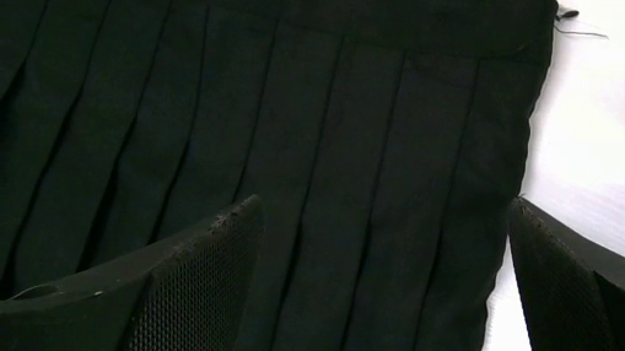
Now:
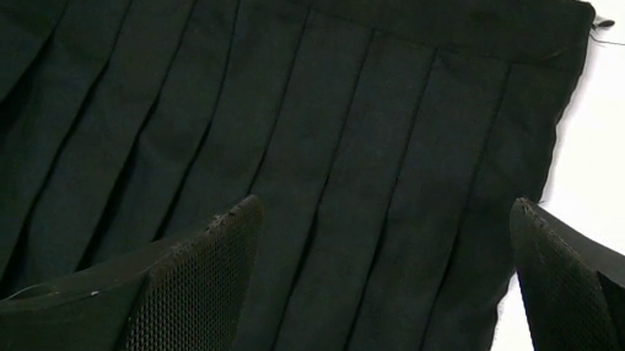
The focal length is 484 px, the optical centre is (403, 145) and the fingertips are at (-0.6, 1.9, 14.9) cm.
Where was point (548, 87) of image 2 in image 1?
[517, 81]
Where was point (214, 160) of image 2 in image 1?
[195, 178]
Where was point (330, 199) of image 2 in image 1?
[313, 209]
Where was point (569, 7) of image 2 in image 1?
[531, 1]
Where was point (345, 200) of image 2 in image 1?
[328, 209]
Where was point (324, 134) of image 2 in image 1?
[302, 144]
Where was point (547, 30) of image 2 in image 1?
[511, 24]
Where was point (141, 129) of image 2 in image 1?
[120, 153]
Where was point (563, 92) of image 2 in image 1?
[533, 85]
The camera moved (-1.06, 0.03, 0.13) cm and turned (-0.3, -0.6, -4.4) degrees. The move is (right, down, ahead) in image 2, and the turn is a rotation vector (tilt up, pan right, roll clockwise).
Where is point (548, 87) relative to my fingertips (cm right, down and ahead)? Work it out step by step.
In image 1: (517, 81)
Lens distortion: small
Corrected for the turn = (517, 81) rotated by (0.3, 0.6, 4.4) degrees = (527, 87)
Disparity in x = 527 - 548 = -21 px
Pixels from centre = 527 - 403 = 124 px
Depth = (focal length * move right - pixels from centre * move ahead) / disparity = (484 * (-1.06) - 124 * 0.13) / (-21) = (-513.04 - 16.12) / (-21) = -529.16 / (-21) = 25.2 cm
Right of the camera = (x - centre x) * depth / focal length = (548 - 403) * 25.2 / 484 = 7.5 cm
Down from the camera = (y - centre y) * depth / focal length = (87 - 145) * 25.2 / 484 = -3.0 cm
From the fingertips = (right, down, depth) - fingertips = (7.5, -3.0, 25.2) - (-0.6, 1.9, 14.9) = (8.1, -4.9, 10.3) cm
Between the fingers? no
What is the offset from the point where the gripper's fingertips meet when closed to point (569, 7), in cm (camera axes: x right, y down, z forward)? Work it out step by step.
In image 1: (531, 1)
Lens distortion: small
Corrected for the turn = (531, 1) rotated by (0.3, 0.6, 4.4) degrees = (547, 8)
Disparity in x = 547 - 569 = -22 px
Pixels from centre = 547 - 403 = 144 px
Depth = (focal length * move right - pixels from centre * move ahead) / disparity = (484 * (-1.06) - 144 * 0.13) / (-22) = (-513.04 - 18.72) / (-22) = -531.76 / (-22) = 24.2 cm
Right of the camera = (x - centre x) * depth / focal length = (569 - 403) * 24.2 / 484 = 8.3 cm
Down from the camera = (y - centre y) * depth / focal length = (7 - 145) * 24.2 / 484 = -6.9 cm
From the fingertips = (right, down, depth) - fingertips = (8.3, -6.9, 24.2) - (-0.6, 1.9, 14.9) = (8.9, -8.8, 9.3) cm
Between the fingers? no
